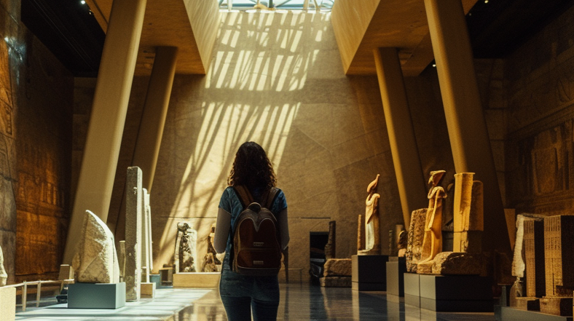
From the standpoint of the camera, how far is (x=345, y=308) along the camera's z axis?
1526cm

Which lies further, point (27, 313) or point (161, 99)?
point (161, 99)

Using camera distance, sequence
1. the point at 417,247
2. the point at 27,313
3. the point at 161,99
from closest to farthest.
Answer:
the point at 27,313
the point at 417,247
the point at 161,99

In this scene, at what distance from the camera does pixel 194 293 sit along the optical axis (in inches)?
807

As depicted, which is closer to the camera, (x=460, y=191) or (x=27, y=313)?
(x=27, y=313)

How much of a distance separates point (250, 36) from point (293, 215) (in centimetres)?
827

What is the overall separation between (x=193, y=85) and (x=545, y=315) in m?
24.3

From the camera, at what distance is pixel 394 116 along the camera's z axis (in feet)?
94.5

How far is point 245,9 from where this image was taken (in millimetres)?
33230

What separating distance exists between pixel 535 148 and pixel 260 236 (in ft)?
93.9

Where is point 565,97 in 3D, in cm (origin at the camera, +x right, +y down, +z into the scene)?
(1043, -235, 2819)

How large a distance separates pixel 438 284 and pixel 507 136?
66.7 feet

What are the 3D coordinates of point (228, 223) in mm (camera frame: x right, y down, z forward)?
(-367, 395, 4541)

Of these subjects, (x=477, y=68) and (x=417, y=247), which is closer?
(x=417, y=247)

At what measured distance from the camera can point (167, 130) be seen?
107 ft

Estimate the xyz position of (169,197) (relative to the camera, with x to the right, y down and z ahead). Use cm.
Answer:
(-520, 164, 3204)

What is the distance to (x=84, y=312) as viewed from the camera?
13.0 meters

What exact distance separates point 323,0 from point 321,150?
8.17 meters

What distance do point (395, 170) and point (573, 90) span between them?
278 inches

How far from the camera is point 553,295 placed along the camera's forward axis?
1142 centimetres

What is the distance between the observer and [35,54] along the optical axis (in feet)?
94.3

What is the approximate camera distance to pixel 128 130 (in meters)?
33.4

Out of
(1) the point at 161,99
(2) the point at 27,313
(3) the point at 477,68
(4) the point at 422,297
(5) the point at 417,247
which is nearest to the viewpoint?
(2) the point at 27,313
